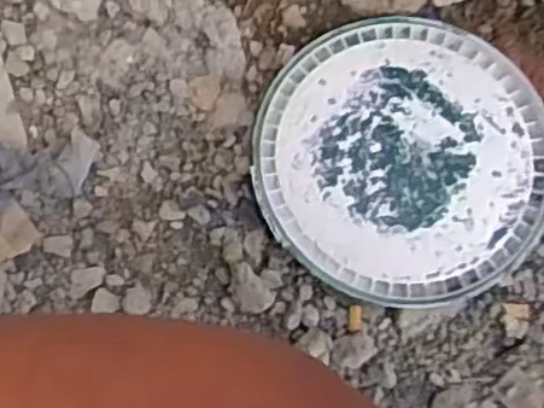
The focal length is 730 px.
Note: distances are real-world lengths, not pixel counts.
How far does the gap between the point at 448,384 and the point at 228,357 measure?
25.30 inches

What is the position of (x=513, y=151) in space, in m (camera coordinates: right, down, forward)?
(0.237, -0.057, 0.812)

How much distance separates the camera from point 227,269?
779 mm

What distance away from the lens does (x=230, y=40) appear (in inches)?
31.41

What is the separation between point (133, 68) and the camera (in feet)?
2.676

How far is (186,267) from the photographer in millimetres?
786

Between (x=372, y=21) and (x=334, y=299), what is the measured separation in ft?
1.016

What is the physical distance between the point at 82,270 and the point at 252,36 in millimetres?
322

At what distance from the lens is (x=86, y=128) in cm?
79.6

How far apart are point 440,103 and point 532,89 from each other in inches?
3.68

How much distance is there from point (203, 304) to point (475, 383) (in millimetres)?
280

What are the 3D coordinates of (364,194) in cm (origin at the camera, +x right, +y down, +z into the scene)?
(9.0, -1.1, 79.7)

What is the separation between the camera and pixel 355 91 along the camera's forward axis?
0.810 meters

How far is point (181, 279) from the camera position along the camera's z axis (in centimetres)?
78.4

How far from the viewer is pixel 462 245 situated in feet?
2.626

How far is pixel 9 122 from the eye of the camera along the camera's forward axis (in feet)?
2.540

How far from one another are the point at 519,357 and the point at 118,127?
0.471 meters

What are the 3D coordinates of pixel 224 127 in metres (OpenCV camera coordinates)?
(-0.054, -0.085, 0.812)
